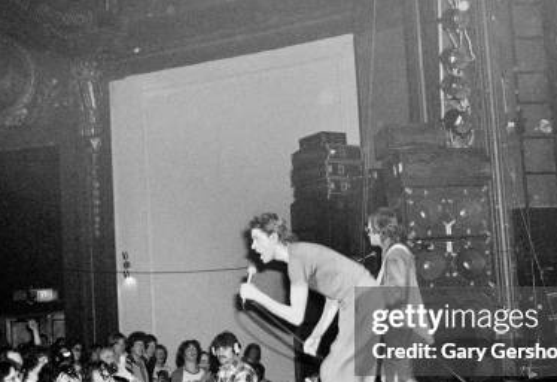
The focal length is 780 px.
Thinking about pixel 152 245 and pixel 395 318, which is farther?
pixel 152 245

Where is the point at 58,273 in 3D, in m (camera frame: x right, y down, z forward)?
(-3.15, 1.19, 11.18)

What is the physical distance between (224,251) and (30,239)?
123 inches

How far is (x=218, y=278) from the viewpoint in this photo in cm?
1012

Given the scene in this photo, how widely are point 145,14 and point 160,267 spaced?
3330 millimetres

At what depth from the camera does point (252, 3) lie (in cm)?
962

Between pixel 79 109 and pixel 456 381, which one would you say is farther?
pixel 79 109

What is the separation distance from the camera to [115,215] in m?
10.7

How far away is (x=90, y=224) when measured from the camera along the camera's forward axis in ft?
34.8

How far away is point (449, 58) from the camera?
7.11 meters

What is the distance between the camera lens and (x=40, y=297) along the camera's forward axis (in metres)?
11.1

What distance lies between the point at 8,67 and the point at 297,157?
5.37 meters

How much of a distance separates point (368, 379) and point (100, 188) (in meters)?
7.56

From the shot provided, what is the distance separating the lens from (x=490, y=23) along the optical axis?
7.16m

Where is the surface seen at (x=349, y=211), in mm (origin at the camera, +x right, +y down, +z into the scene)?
(690, 198, 7653)

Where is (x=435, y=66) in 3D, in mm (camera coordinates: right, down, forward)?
(1457, -1151, 7346)

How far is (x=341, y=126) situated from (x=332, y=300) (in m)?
5.55

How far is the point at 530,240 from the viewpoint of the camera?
308 inches

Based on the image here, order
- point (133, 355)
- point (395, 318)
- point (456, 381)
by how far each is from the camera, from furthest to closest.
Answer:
1. point (133, 355)
2. point (456, 381)
3. point (395, 318)

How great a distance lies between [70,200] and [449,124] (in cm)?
576

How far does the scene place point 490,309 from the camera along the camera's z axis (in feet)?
21.1

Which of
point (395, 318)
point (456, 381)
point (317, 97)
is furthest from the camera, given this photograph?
point (317, 97)

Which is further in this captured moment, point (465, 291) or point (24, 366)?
point (465, 291)
